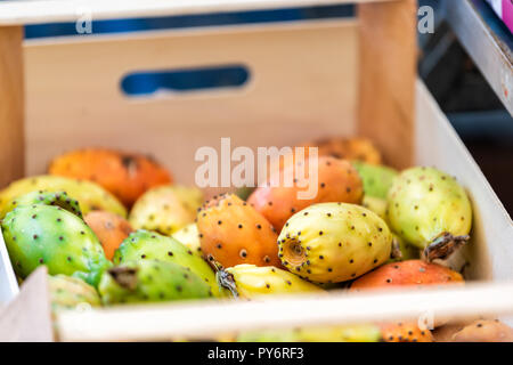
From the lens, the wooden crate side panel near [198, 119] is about 0.797 m away.
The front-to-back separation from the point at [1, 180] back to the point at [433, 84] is 0.123 m.
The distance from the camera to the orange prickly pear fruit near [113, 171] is 0.740 m.
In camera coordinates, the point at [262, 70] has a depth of 0.798 m.
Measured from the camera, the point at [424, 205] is 0.604 m away.
